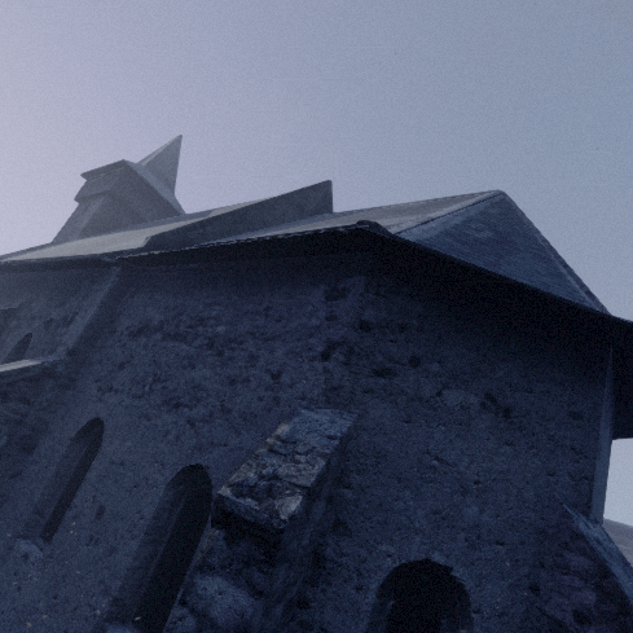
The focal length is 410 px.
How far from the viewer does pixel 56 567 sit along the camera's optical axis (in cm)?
575

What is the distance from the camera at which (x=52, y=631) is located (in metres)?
5.17

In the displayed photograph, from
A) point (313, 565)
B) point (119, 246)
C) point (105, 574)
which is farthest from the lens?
point (119, 246)

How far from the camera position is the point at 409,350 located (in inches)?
197

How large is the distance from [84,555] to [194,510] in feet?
5.89

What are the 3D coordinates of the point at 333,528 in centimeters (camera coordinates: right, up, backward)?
(18, -224, -421)

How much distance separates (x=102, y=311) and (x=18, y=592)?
4883mm

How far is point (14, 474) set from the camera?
24.8 feet

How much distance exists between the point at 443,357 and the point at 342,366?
1.26 meters

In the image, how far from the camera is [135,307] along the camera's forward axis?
8.45 meters

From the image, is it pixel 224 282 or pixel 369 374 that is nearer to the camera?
pixel 369 374

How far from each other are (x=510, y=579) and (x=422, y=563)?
0.93 m

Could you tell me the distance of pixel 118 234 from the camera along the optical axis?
53.6 feet

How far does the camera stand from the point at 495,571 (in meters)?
4.13

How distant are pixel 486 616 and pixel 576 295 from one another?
14.0ft

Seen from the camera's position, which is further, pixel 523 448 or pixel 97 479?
pixel 97 479

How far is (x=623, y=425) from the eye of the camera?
7.28 m

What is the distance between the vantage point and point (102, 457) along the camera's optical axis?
6472mm

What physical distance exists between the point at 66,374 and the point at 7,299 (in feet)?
19.0

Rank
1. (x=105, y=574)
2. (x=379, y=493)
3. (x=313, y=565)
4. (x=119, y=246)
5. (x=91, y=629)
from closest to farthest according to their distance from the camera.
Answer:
1. (x=313, y=565)
2. (x=379, y=493)
3. (x=91, y=629)
4. (x=105, y=574)
5. (x=119, y=246)

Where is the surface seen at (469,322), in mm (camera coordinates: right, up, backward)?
(1961, -92, -5182)

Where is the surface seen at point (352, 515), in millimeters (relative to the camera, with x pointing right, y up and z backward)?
(394, -2132, -4264)
